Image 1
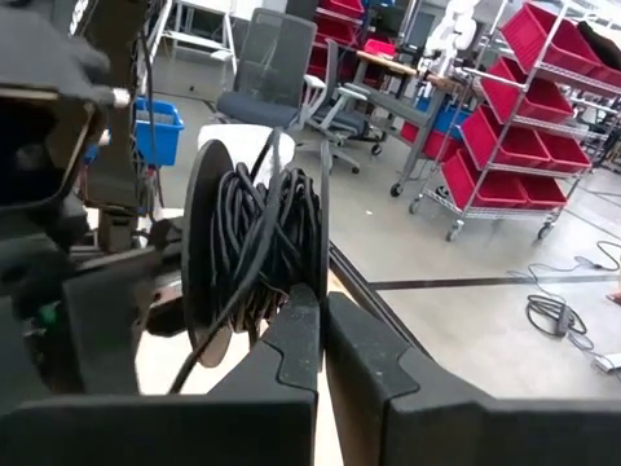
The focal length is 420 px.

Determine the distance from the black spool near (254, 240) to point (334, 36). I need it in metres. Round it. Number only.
4.8

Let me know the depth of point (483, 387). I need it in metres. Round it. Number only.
1.8

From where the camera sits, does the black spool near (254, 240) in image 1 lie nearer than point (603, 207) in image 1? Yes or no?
Yes.

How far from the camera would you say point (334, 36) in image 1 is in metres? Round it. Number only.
4.4

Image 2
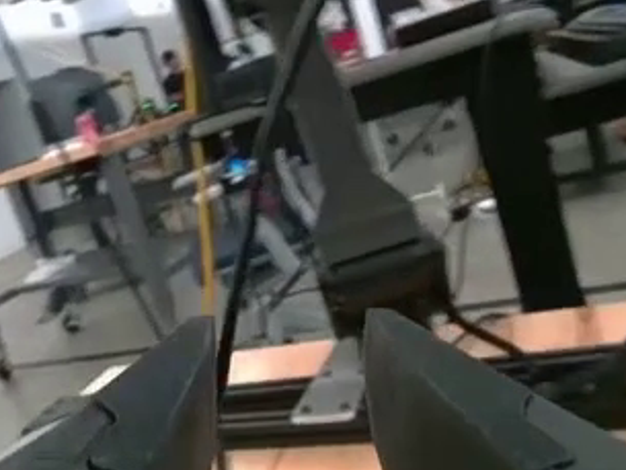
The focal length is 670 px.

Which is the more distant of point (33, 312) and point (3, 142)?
point (3, 142)

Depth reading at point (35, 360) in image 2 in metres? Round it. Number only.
3.3

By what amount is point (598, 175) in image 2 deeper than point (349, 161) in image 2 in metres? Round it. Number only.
2.9

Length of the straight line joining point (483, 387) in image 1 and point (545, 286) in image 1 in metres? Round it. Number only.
1.4

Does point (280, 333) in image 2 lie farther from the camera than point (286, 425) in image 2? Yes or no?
Yes.

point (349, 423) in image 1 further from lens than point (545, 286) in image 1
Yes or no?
No.

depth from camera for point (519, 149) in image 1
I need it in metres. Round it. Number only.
3.1

